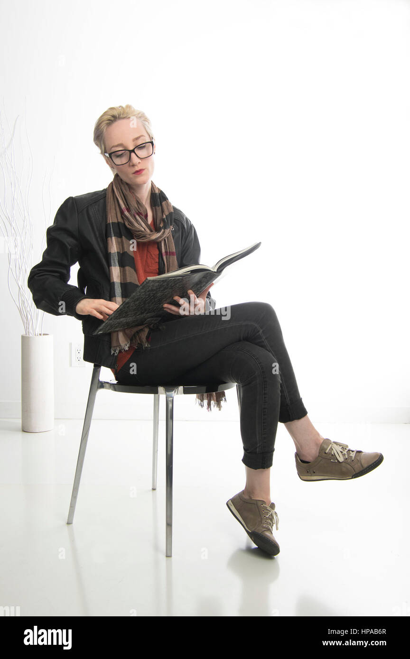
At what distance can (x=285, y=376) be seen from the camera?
4.27ft

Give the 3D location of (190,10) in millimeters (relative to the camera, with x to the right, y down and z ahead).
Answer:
(-76, -1631, 2693)

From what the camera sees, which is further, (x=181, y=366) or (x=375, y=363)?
(x=375, y=363)

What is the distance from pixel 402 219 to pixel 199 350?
6.33 feet

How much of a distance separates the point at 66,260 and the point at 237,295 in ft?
4.84

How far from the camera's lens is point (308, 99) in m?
2.71

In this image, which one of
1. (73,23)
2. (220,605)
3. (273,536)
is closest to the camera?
(220,605)

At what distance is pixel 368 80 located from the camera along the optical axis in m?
2.70

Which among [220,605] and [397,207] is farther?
[397,207]

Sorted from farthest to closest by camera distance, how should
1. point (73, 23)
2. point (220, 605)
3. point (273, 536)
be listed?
point (73, 23), point (273, 536), point (220, 605)

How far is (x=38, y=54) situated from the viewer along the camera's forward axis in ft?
8.81

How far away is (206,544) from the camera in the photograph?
53.3 inches

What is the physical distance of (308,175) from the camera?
2.73 m

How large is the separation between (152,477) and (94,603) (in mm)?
700

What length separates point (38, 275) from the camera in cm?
138

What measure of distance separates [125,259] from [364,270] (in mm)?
1732

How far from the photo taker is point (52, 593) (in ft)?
3.66

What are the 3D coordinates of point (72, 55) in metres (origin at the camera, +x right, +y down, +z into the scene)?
(-0.68, -1.40, 2.70)

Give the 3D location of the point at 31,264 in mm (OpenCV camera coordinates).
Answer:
(-880, -331, 2674)

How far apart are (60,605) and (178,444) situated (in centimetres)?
130

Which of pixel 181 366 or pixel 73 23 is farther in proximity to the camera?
pixel 73 23

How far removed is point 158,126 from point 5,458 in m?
1.77

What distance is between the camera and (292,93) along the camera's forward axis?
8.88ft
